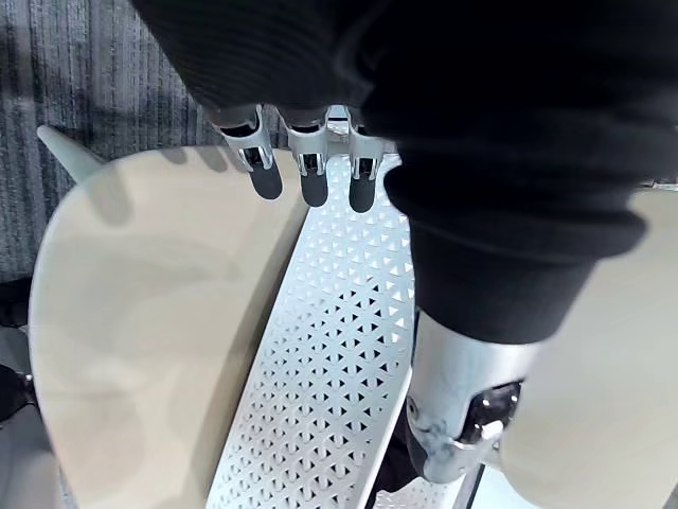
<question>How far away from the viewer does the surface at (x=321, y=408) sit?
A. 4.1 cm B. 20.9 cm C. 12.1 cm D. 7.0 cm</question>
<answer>B</answer>
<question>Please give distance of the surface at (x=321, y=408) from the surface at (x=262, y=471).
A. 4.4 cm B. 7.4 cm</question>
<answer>B</answer>
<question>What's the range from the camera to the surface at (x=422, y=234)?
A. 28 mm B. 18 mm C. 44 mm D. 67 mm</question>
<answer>D</answer>
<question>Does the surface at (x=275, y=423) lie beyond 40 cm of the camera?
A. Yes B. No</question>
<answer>B</answer>
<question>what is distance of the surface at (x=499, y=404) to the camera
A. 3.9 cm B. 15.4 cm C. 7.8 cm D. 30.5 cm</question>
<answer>C</answer>
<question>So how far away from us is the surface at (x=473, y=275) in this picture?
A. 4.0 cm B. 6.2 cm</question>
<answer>B</answer>
